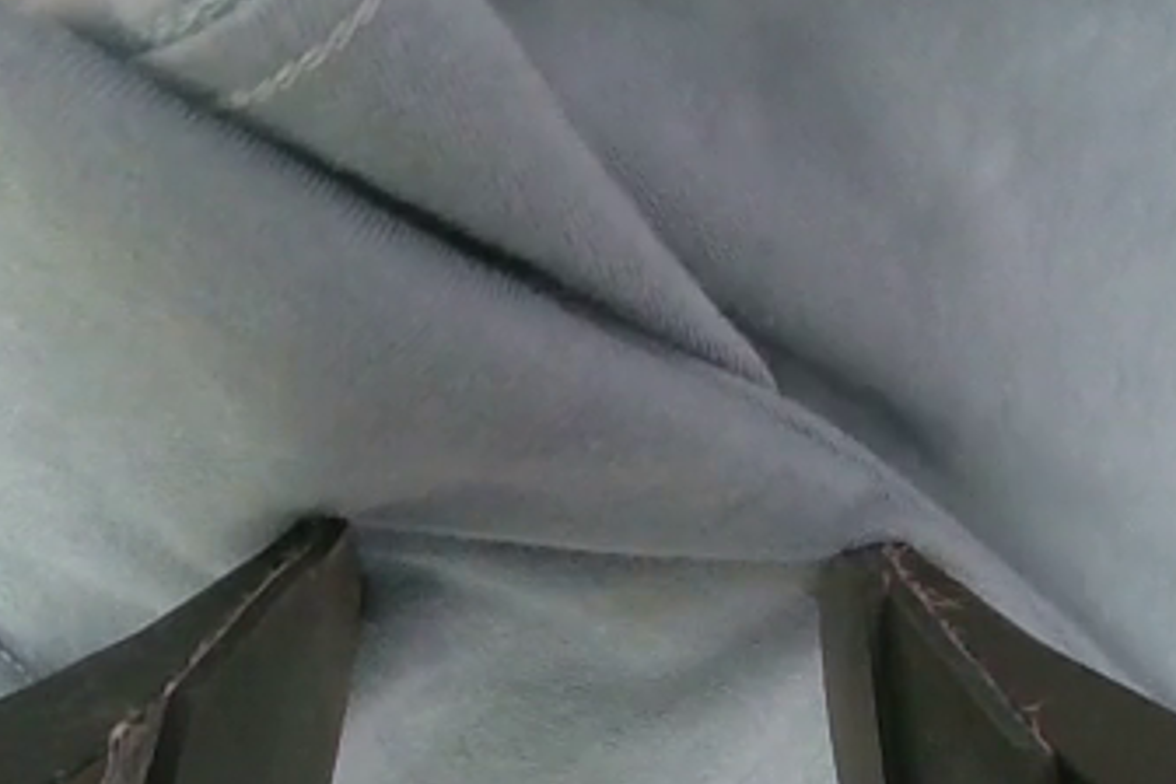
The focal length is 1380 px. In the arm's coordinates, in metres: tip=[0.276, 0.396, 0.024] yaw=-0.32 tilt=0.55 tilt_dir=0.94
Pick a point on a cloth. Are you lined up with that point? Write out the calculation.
Cloth: at (1030, 68)
Spot straight below the gripper: (585, 563)
Offset right in the image ≈ 0.047 m
Offset up in the image ≈ 0.052 m
Image right, in the arm's axes = (cos(yaw), sin(yaw)) = (cos(-0.32), sin(-0.32)) = (0.949, -0.315)
Image up, in the arm's axes = (-sin(yaw), cos(yaw)) = (0.315, 0.949)
Move = offset right × image right + offset up × image up = 0.047 × (0.949, -0.315) + 0.052 × (0.315, 0.949) = (0.061, 0.035) m
Target = tip + move = (0.276, 0.396) + (0.061, 0.035) = (0.337, 0.431) m
Length of the move = √(0.061² + 0.035²) = 0.070 m
Lined up (within 0.02 m)? 0.070 ≥ 0.02, so no
